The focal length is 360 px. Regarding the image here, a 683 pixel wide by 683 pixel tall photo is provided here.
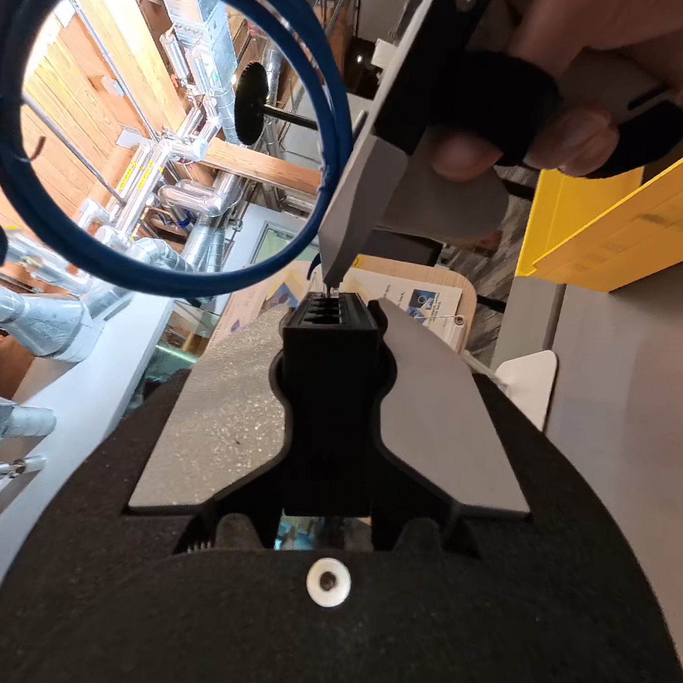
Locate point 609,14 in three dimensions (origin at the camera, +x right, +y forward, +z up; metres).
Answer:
(0.073, 0.097, 0.090)

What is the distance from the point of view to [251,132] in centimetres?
201.7

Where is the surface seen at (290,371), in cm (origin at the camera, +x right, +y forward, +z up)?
(-1.3, 8.7, -0.7)

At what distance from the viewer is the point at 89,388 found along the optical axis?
8.777 ft

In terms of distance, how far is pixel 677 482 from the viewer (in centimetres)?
27.7

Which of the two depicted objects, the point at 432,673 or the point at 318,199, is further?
the point at 318,199

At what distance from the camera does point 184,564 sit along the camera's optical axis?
0.052 meters

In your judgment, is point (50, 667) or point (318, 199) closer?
point (50, 667)

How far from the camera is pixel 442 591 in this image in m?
0.050

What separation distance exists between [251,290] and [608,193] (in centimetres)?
53.4

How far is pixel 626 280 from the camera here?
1.269ft

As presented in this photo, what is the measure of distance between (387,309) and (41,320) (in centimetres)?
284.3

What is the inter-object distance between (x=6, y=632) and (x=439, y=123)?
146 millimetres

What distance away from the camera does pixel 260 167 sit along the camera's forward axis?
3.102 m

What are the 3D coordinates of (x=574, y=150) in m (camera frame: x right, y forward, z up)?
(0.084, 0.130, 0.070)

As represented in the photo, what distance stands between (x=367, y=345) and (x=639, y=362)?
0.379 meters

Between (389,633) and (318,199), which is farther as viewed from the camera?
(318,199)

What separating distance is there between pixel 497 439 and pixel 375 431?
1.01 inches

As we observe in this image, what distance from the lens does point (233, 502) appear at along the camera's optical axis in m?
0.066

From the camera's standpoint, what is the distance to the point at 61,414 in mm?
2628

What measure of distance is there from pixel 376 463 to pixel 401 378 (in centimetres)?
2.5
